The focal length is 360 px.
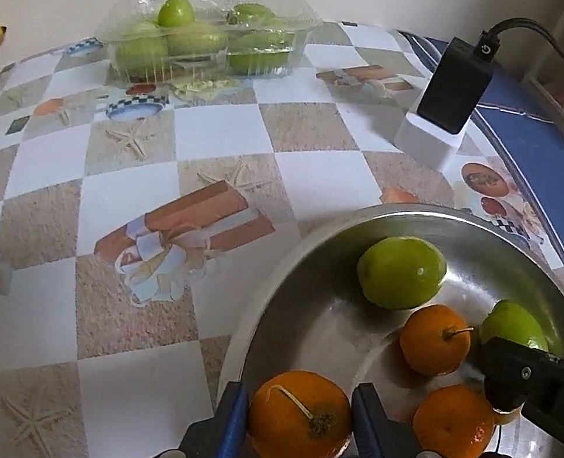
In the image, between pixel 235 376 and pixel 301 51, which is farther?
pixel 301 51

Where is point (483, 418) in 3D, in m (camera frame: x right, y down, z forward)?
(0.091, 0.081, 0.124)

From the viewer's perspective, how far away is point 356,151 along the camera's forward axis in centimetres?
25.9

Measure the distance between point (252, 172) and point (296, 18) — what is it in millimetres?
194

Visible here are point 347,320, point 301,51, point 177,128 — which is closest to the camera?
point 347,320

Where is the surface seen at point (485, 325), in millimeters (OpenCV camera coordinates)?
(113, 49, 170)

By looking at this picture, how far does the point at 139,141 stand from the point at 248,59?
115 mm

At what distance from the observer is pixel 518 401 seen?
12.4 cm

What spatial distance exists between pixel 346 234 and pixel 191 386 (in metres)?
0.10

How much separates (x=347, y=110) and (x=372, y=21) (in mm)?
234

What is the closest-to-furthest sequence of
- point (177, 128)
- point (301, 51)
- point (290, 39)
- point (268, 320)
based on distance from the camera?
point (268, 320) < point (177, 128) < point (290, 39) < point (301, 51)

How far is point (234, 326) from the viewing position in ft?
0.56

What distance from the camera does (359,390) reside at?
103mm

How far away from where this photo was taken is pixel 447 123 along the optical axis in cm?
24.4

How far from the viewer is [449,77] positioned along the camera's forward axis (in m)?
0.22

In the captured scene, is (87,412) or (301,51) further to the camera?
(301,51)

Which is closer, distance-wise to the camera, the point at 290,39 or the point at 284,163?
the point at 284,163

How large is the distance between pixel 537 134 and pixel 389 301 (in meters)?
0.35

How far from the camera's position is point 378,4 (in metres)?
0.40

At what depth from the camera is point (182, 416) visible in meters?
0.14

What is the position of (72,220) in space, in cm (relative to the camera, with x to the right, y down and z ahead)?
(-12.9, -1.0, 19.4)

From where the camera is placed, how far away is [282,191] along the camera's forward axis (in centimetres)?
22.6

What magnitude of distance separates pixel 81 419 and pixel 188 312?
0.08 meters
